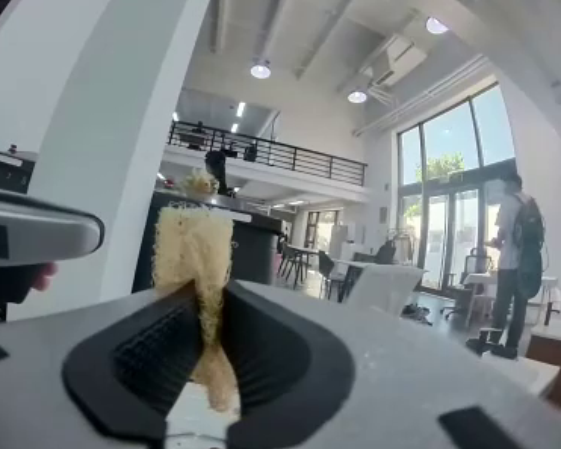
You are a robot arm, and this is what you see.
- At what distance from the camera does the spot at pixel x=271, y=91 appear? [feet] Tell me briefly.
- Estimated at 18.6 feet.
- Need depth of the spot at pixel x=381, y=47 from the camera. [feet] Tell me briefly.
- Close to 13.2 feet.
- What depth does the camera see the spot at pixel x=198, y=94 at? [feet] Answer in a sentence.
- It's 17.2 feet away.
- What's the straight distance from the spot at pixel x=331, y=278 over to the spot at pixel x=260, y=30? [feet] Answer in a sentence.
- My estimate is 19.3 feet.
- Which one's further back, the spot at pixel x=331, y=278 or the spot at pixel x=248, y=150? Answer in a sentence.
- The more distant is the spot at pixel x=248, y=150.
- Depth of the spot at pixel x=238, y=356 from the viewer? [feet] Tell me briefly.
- Roughly 0.3 feet.
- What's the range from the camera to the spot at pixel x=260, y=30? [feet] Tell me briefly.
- Close to 14.8 feet.
